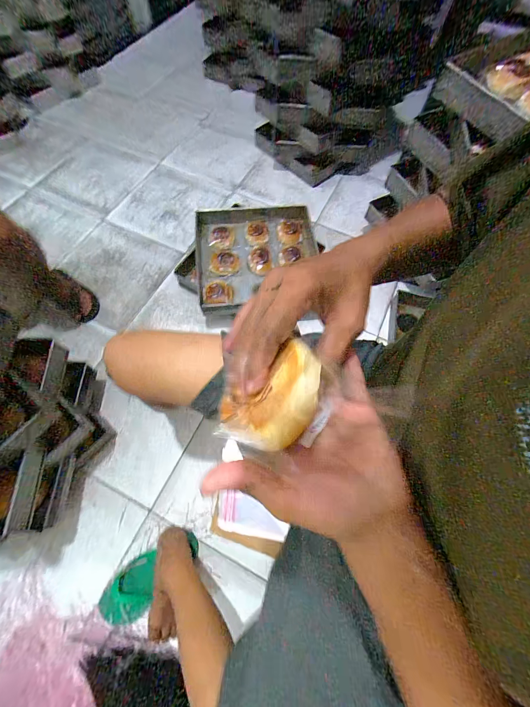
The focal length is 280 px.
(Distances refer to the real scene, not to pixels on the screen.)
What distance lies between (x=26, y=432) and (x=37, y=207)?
1.158 meters

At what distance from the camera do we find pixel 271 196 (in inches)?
53.12

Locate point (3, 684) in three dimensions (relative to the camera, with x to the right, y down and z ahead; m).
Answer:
(-0.590, 0.748, 0.629)

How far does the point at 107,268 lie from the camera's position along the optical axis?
3.875 feet

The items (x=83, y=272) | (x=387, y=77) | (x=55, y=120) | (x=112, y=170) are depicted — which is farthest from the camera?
(x=55, y=120)

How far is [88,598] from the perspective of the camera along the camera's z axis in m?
0.691

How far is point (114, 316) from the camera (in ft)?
3.497

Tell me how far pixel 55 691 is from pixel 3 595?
0.257 m

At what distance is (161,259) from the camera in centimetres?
115.1

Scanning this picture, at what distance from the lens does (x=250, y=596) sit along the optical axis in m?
0.692

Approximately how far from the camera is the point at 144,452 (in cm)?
85.4

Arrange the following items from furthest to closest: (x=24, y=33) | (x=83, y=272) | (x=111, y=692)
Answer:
(x=24, y=33) → (x=83, y=272) → (x=111, y=692)

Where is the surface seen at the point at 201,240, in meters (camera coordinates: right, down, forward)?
(-0.243, -0.435, 1.068)

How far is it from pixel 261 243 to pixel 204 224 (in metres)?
0.237

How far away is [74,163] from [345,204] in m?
1.348

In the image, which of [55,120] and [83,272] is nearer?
[83,272]

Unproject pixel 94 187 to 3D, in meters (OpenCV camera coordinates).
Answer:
(-0.884, -0.863, 1.442)

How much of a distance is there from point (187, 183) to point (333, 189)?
27.97 inches

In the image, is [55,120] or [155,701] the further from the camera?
[55,120]

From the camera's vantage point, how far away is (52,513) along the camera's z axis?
0.720 meters

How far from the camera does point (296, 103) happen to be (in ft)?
3.397

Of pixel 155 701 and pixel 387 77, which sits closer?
pixel 155 701

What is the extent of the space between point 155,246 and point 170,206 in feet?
1.007
